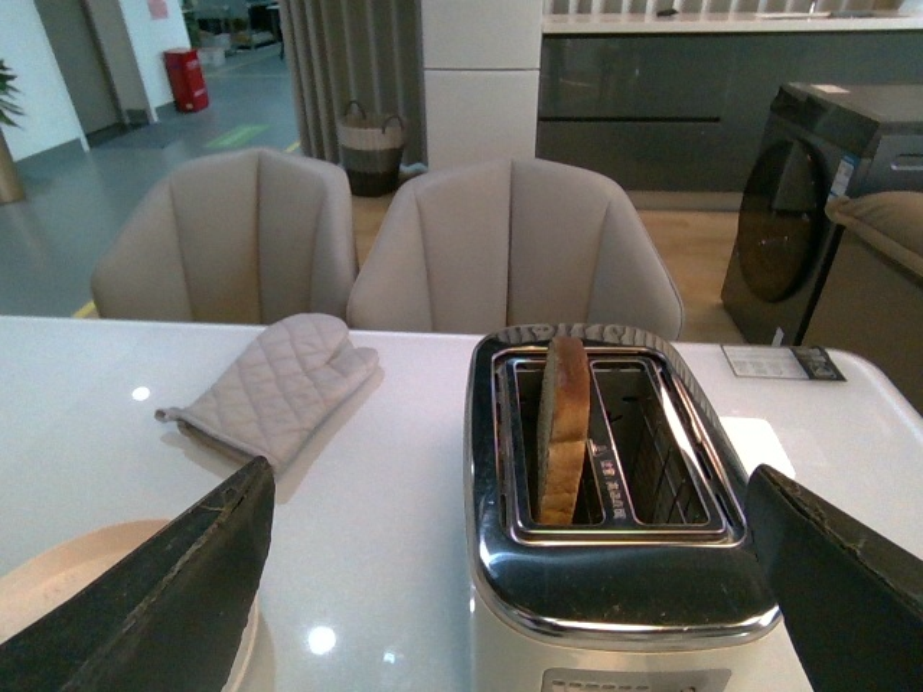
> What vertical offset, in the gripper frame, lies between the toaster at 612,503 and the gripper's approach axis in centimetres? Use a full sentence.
Aligning the fingers with the toaster at 612,503, as seen in the wrist camera, takes a vertical move of 15 centimeters down.
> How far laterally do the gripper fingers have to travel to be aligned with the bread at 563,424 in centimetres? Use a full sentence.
Relative to the jaws, the side-to-side position of the bread at 563,424 is 4 centimeters right.
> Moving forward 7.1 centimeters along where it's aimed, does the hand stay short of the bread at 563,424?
Yes
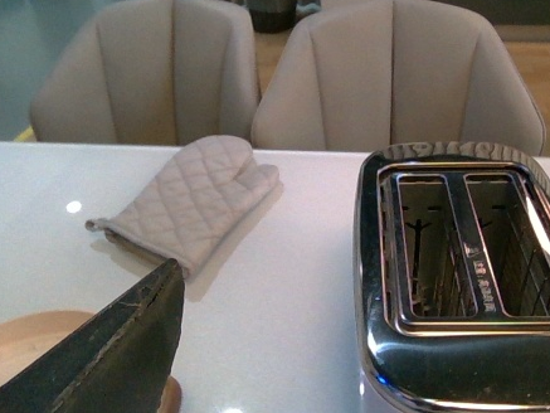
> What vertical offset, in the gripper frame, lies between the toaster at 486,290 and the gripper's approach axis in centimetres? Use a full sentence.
Aligning the fingers with the toaster at 486,290, as seen in the wrist camera, takes a vertical move of 14 centimeters down.
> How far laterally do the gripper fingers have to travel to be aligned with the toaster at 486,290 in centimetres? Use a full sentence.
Relative to the jaws, the side-to-side position of the toaster at 486,290 is 7 centimeters right.
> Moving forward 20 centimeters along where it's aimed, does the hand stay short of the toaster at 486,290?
No
